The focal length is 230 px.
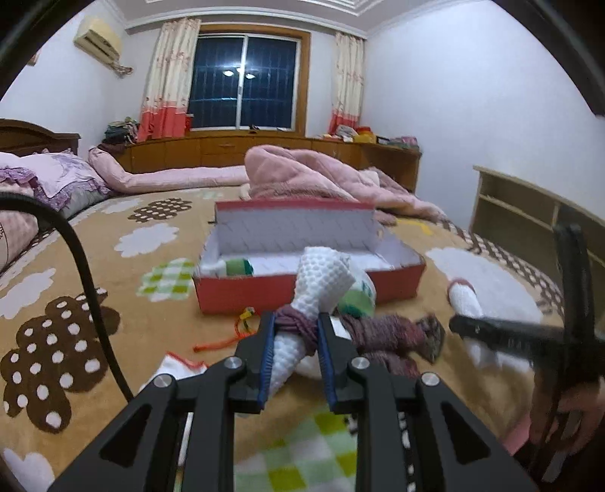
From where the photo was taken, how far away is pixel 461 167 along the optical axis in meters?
1.32

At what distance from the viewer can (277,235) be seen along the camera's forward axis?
1.274ft

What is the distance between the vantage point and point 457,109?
1176mm

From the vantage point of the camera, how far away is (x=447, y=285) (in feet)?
1.02

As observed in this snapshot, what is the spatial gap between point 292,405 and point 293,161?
20.58 inches

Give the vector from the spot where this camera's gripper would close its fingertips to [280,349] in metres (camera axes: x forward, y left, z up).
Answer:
(-0.028, 0.005, -0.007)

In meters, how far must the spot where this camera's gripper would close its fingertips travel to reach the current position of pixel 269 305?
0.12

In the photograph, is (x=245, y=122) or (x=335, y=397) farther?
(x=245, y=122)

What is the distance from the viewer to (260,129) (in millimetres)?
2504

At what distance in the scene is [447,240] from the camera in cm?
50.4

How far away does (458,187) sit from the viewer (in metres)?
1.38

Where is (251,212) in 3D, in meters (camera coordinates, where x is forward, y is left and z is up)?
(0.363, 0.065, 0.075)

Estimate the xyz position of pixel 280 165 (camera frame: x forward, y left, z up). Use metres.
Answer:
(0.526, 0.030, 0.225)

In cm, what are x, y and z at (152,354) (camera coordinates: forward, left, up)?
(18.1, 13.6, -9.2)

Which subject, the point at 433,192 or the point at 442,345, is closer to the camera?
the point at 442,345

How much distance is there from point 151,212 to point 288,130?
2.52 meters

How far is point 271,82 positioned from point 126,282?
9.970 feet

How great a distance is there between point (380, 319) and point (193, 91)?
10.239 feet

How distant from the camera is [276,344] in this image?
105mm

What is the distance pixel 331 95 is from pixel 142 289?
9.957 feet

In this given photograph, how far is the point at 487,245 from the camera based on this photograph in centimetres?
50.3

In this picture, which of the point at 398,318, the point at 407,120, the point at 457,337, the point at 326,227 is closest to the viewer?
the point at 398,318

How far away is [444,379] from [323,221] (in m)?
0.30

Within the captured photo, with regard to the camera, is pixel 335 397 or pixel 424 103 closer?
pixel 335 397

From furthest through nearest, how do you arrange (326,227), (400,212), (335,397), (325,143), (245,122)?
(245,122)
(325,143)
(400,212)
(326,227)
(335,397)

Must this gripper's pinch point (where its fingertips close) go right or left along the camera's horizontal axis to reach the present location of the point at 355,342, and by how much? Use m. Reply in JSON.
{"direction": "right", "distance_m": 0.048}

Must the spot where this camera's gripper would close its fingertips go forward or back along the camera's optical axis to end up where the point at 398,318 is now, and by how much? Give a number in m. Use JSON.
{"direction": "forward", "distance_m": 0.055}
